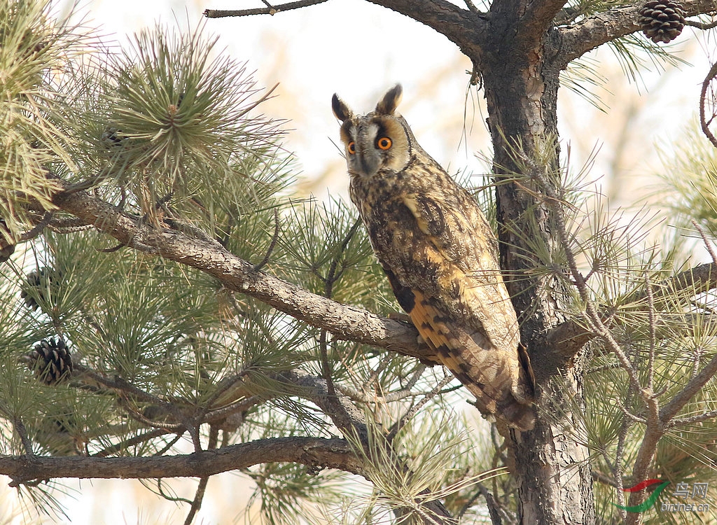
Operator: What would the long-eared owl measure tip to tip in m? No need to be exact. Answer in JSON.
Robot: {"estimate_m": 0.37}
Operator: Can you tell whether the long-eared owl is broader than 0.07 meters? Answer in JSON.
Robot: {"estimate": true}
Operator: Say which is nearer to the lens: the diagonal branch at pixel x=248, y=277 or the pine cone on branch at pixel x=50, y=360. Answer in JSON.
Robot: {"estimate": "diagonal branch"}
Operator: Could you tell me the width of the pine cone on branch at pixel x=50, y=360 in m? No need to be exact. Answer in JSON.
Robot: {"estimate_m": 0.04}
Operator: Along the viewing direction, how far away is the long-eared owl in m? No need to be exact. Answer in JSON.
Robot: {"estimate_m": 1.06}
